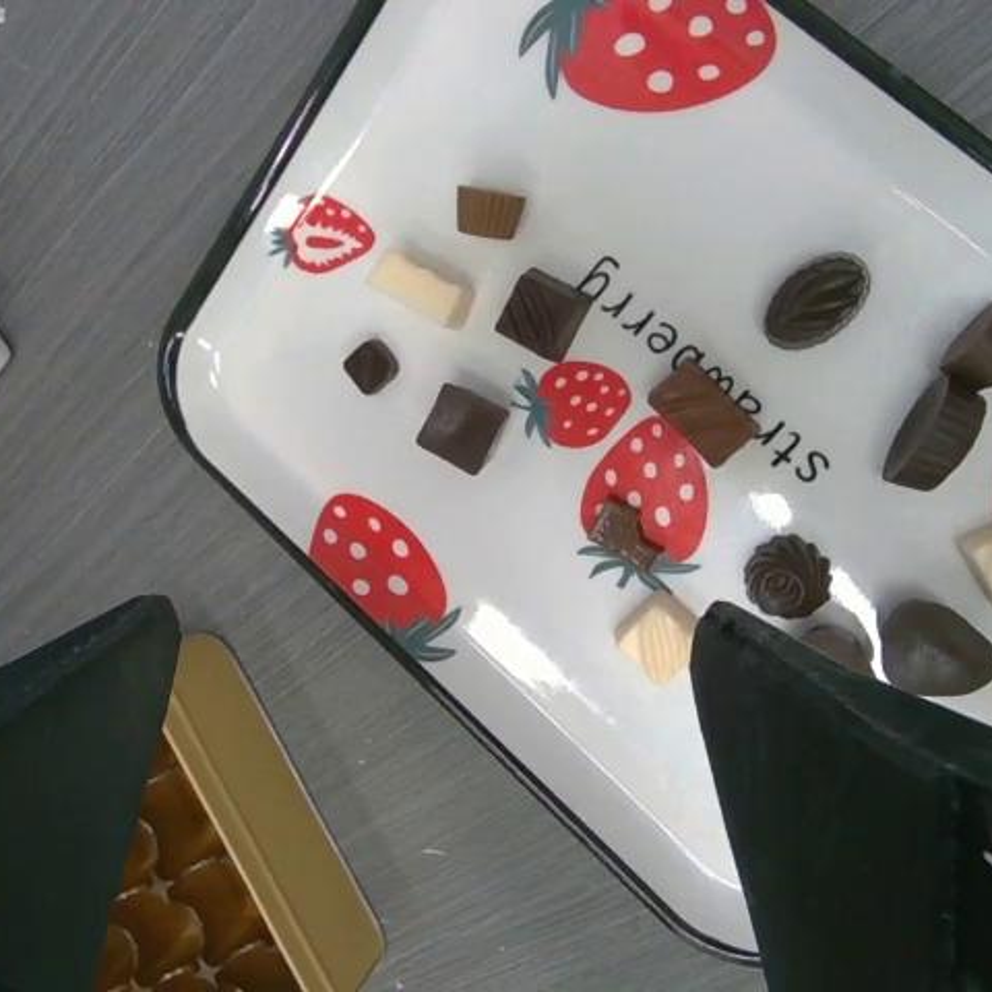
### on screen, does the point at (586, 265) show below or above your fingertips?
above

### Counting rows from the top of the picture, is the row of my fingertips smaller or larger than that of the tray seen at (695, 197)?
larger

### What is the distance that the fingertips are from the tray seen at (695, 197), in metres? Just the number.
0.215

